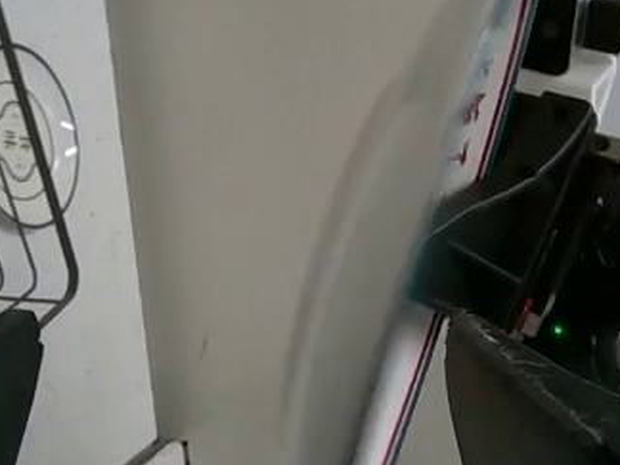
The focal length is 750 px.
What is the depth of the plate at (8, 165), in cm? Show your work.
True size ≈ 18.3 cm
Edge pixels: (22, 46), (22, 224)
Size in the image = 224 - 46 = 178 px
Depth = focal length × true size / size in the image = 750 × 18.3 / 178 = 77.1 cm
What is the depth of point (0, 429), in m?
0.129
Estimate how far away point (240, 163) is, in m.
0.986
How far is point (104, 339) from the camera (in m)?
0.880
